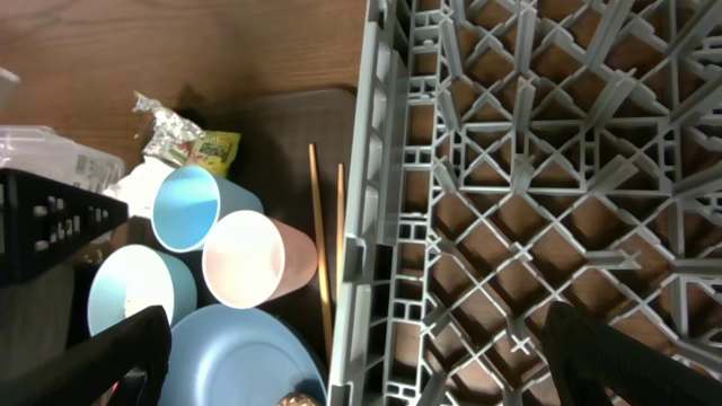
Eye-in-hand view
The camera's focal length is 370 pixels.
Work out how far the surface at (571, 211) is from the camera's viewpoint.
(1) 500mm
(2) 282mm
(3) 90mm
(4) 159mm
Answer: (2)
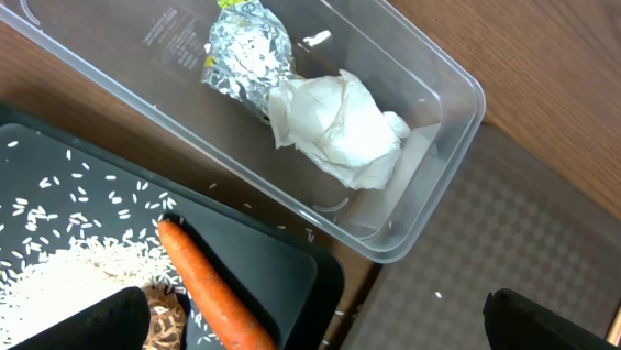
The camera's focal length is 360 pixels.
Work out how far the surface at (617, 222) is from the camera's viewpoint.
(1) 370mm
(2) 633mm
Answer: (1)
